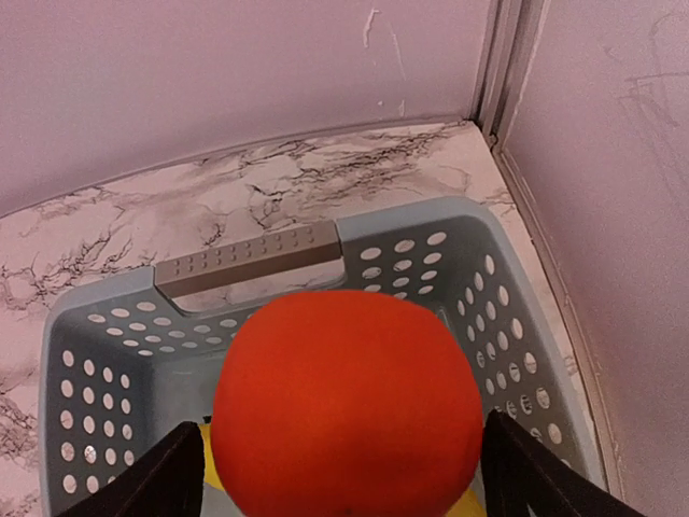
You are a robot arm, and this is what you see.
Is the basket near (132, 361) more or less of a hazard to an arm working on the right side of the view than to one on the left? Less.
A puck slides from the basket near (132, 361) horizontally toward the right border of the image. Will it go over the image's central vertical line? Yes.
